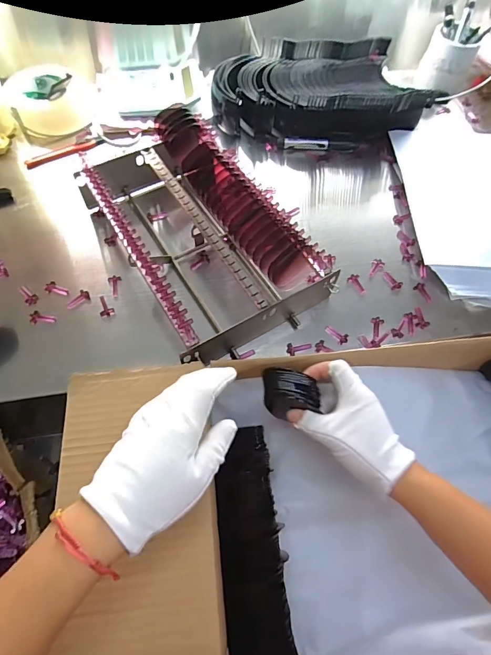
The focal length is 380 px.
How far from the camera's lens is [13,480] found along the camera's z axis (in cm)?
39.8

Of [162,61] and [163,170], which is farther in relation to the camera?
[162,61]

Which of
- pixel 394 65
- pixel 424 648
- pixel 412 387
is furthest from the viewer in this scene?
pixel 394 65

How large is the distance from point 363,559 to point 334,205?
1.912ft

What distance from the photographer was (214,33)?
79.3 cm

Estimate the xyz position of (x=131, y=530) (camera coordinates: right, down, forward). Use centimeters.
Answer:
(-7.4, 13.1, 24.8)

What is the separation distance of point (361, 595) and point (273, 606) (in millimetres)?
91

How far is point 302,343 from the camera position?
18.08 inches

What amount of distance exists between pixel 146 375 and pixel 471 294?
418 mm

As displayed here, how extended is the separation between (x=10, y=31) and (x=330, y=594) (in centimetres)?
101.5

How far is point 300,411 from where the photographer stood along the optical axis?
0.368 m

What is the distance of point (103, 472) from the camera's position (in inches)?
10.94

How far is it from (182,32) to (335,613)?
0.937 metres

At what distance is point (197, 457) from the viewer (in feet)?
0.917

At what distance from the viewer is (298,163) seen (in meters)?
0.691

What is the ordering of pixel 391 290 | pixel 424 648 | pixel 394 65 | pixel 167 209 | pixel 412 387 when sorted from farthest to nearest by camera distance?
pixel 394 65 > pixel 167 209 > pixel 391 290 > pixel 412 387 > pixel 424 648

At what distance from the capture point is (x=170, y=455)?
26.3 cm

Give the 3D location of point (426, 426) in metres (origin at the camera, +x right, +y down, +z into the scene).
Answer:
(0.210, 0.115, 0.443)

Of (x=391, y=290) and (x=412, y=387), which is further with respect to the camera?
(x=391, y=290)

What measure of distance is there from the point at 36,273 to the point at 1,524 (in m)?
0.630

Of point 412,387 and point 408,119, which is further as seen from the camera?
point 408,119

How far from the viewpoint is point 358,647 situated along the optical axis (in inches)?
13.41

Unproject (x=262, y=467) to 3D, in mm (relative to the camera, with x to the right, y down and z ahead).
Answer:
(17, 139, 380)
